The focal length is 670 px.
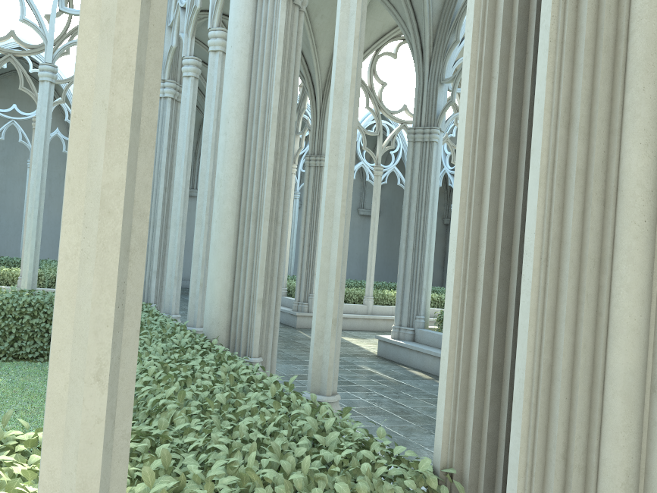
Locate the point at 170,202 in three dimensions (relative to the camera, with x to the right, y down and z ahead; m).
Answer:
(-2.35, -0.66, 9.94)

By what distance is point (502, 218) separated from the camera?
249 cm

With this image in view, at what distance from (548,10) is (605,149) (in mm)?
485

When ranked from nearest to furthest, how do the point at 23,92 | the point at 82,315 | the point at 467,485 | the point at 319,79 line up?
1. the point at 82,315
2. the point at 467,485
3. the point at 319,79
4. the point at 23,92

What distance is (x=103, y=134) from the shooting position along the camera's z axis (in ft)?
5.04

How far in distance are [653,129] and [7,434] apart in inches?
94.8

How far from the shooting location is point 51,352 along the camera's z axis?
5.12ft

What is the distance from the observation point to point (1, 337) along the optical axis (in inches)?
325

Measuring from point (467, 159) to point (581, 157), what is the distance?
0.49 metres

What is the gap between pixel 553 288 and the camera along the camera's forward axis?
2153 millimetres

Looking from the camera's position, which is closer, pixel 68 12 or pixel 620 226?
pixel 620 226

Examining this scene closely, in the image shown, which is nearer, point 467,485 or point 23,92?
point 467,485

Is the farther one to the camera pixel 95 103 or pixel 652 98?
pixel 652 98

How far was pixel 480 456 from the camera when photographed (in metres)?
2.50

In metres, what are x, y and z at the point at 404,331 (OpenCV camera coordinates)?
(1.31, 1.46, 11.68)

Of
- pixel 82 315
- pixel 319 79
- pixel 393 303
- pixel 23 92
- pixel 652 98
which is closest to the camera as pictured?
pixel 82 315

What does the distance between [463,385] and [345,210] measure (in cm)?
191

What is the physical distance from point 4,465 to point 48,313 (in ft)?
21.3

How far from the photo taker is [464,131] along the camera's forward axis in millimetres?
2545

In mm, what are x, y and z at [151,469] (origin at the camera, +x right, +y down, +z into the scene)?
(-553, 699, 2093)

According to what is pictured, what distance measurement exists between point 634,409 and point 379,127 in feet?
49.9

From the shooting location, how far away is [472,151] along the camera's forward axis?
2.53m

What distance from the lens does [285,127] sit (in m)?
5.77
